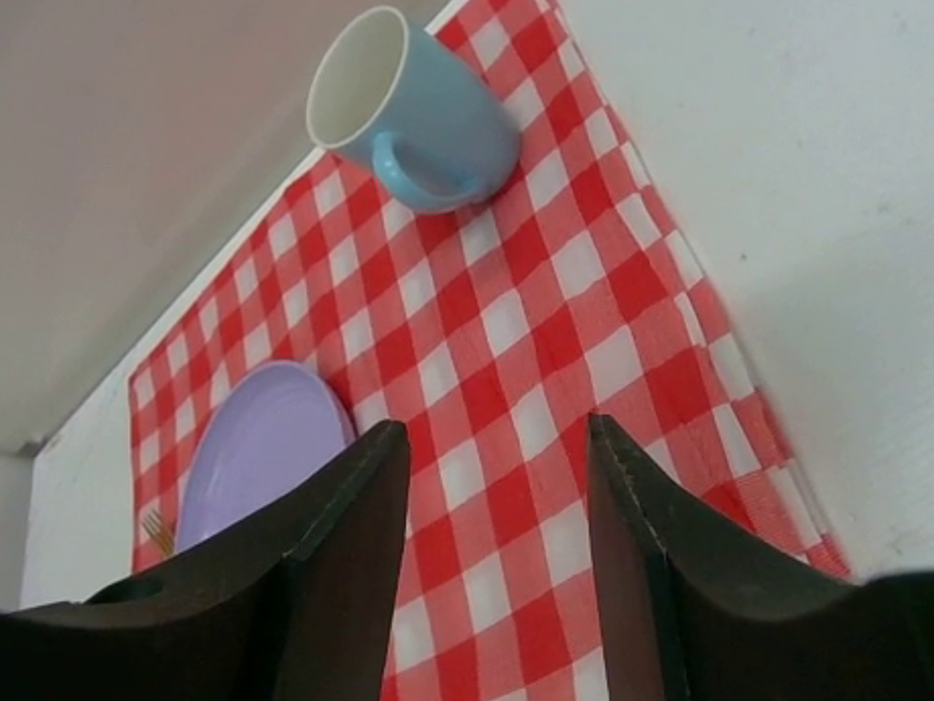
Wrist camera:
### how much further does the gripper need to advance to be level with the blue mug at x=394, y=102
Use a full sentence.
Depth-wise, along the approach, the blue mug at x=394, y=102 lies in front of the fingers by 25.9cm.

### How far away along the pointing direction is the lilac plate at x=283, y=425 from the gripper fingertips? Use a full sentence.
The approach depth from the fingertips to the lilac plate at x=283, y=425 is about 22.1cm.

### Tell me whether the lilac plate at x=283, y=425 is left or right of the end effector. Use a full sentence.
To line up with the lilac plate at x=283, y=425, the gripper must shift left.

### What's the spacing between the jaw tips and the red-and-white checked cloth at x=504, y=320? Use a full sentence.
Distance from the claw tips to the red-and-white checked cloth at x=504, y=320 is estimated at 28.9cm.

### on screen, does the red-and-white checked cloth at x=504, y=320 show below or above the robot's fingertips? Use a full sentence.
The red-and-white checked cloth at x=504, y=320 appears above the robot's fingertips in the picture.

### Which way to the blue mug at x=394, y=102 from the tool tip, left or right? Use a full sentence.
The blue mug at x=394, y=102 is positioned to the gripper's left.

